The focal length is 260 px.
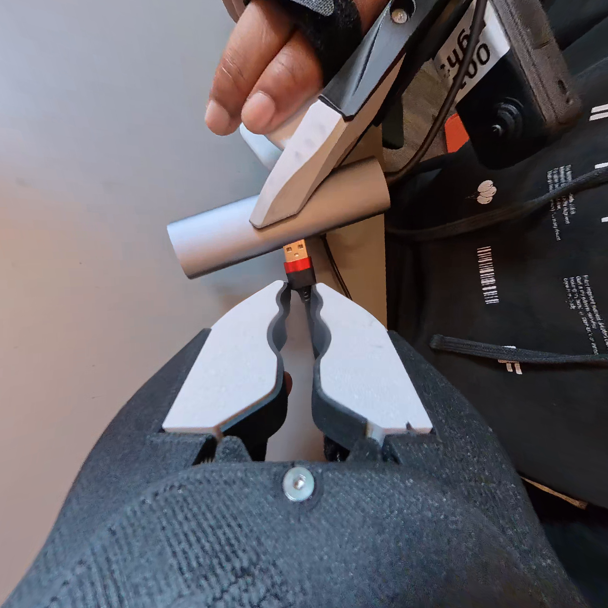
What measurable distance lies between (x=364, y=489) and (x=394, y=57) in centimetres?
13.4

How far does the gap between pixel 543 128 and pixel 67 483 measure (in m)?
0.291

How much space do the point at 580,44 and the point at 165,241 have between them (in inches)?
12.99

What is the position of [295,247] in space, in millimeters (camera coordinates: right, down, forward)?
(-5, -29, 136)

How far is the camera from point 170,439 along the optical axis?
6.1 cm

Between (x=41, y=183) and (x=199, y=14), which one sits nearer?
(x=41, y=183)

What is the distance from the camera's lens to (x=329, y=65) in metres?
0.103

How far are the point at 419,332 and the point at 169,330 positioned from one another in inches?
8.14

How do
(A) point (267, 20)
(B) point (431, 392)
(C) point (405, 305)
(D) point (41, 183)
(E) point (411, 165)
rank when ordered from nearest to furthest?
(B) point (431, 392) < (A) point (267, 20) < (D) point (41, 183) < (E) point (411, 165) < (C) point (405, 305)

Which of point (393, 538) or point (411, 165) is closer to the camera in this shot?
point (393, 538)

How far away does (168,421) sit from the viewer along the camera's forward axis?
0.064m

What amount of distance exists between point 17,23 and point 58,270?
12.2 cm

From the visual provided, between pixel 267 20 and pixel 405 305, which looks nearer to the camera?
pixel 267 20

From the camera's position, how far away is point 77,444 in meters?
0.130

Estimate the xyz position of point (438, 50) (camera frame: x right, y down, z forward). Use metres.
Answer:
(0.077, -0.147, 0.154)

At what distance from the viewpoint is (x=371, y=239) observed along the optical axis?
0.826 ft

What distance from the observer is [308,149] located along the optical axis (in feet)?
0.352

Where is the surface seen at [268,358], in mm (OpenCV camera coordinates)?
(-11, 17, 82)

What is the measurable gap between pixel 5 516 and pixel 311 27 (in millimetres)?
238

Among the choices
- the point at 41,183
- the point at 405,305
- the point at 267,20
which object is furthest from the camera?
the point at 405,305

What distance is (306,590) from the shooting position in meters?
0.038

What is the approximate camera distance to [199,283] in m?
0.166

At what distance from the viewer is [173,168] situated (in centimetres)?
16.2
